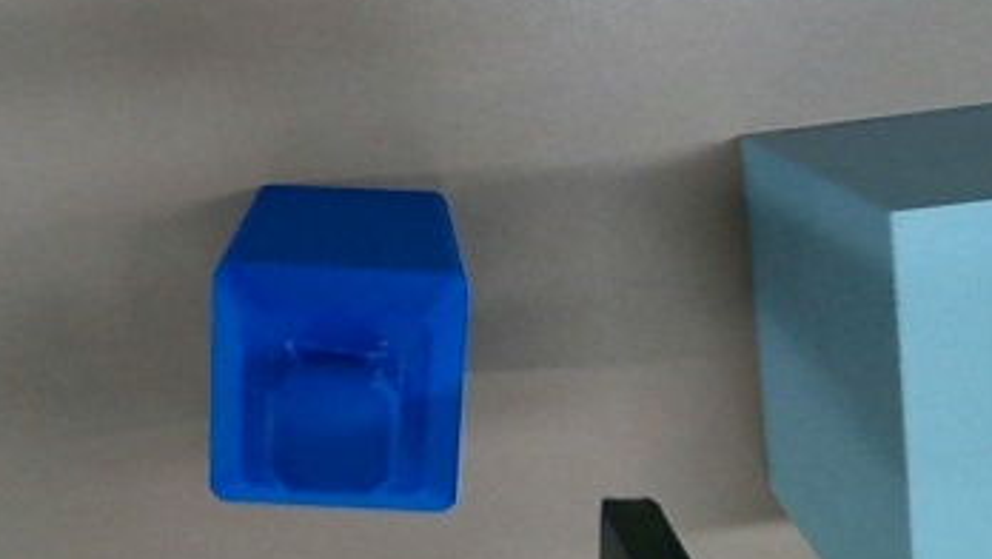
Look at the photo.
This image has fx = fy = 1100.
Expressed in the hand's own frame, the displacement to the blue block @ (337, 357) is 0.7 centimetres right, 0.7 centimetres up and 3.8 centimetres forward.
